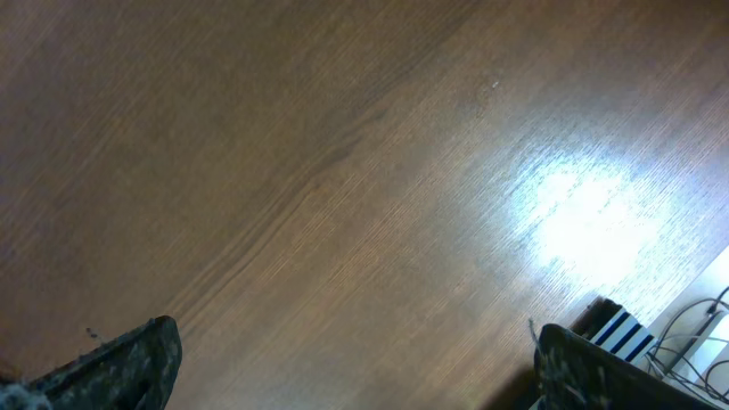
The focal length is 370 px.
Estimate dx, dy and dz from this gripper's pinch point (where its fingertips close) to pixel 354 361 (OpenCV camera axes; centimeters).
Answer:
(-0.7, 13.5, 30.0)

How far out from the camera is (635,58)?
37.8 centimetres

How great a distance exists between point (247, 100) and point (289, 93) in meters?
0.041

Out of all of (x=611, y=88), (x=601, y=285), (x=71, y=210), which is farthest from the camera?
(x=601, y=285)

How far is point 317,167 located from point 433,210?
126 millimetres

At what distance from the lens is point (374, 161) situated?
0.371m

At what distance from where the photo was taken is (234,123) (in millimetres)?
357

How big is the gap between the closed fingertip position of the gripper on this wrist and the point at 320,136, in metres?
0.290

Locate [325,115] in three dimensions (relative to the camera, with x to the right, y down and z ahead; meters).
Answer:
(-0.035, -0.086, 0.362)

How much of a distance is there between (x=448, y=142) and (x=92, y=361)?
13.67 inches

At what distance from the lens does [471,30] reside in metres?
0.362

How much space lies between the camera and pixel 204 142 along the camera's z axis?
0.357 metres

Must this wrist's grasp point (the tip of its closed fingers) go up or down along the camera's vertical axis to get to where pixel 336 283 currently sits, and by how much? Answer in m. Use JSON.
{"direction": "down", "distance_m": 0.047}

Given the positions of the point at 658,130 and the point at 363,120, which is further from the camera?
the point at 658,130

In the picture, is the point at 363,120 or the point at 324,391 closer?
the point at 363,120

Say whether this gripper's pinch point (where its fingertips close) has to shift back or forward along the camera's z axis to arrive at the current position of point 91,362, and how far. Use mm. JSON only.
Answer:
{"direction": "back", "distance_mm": 26}

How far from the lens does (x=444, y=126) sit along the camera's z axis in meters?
0.372

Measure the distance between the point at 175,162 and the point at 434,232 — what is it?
0.875ft

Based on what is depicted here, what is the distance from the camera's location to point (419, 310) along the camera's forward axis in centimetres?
39.4

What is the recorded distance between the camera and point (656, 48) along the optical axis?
0.378m

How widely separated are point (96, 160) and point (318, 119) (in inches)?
8.52

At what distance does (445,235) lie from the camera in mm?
385

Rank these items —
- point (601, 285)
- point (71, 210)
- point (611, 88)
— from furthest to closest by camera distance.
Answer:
point (601, 285) > point (611, 88) > point (71, 210)

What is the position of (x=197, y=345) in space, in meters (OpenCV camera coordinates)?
(-0.169, 0.147, 0.380)

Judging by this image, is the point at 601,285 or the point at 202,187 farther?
the point at 601,285

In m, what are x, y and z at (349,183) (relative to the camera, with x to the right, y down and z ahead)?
(-0.012, -0.020, 0.372)

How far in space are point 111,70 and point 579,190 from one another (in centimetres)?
48.2
